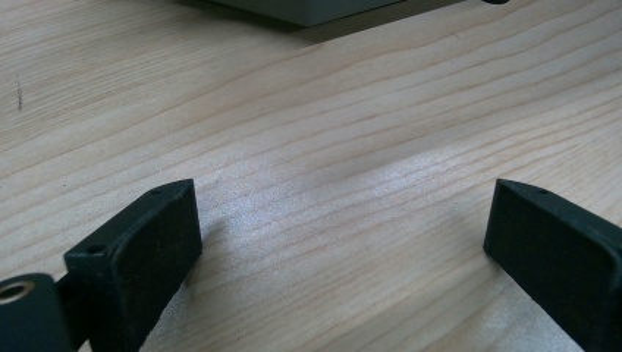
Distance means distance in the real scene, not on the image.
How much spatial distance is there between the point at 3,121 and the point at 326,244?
0.541ft

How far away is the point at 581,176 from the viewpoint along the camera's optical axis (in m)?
0.145

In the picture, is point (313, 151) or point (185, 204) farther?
point (313, 151)

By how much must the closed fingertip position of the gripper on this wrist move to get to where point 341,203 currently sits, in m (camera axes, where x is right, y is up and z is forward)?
(0.003, -0.004, 0.022)

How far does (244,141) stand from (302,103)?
1.42 inches

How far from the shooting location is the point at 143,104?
0.522 ft

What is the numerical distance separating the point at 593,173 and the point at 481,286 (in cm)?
8.3

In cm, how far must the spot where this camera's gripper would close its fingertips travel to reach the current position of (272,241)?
3.4

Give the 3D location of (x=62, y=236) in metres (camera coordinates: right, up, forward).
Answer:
(-0.099, -0.024, 0.125)

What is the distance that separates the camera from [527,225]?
0.280 feet

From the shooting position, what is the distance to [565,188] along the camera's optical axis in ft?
0.463

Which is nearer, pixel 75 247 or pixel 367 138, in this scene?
pixel 75 247

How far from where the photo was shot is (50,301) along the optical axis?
0.052 metres

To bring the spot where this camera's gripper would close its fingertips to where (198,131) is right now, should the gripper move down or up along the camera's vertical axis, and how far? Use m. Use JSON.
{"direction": "up", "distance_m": 0.029}

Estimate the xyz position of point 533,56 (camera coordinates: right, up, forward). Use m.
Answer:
(0.128, 0.069, 0.182)

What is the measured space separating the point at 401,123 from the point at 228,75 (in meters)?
0.094

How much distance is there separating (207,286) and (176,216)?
0.046m

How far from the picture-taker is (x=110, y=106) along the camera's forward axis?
158mm

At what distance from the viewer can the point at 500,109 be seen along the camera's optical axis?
0.534ft

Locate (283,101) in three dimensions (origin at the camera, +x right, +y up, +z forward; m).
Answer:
(-0.014, 0.038, 0.162)

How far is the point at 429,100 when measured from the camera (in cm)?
16.4

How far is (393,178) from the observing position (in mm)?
142

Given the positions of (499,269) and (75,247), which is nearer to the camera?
(75,247)

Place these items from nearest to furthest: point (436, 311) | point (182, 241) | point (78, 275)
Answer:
point (78, 275) < point (182, 241) < point (436, 311)

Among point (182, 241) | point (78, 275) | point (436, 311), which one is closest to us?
point (78, 275)

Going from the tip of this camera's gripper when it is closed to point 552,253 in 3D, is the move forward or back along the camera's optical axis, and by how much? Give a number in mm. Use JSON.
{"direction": "back", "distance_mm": 35}

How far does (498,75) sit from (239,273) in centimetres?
16.8
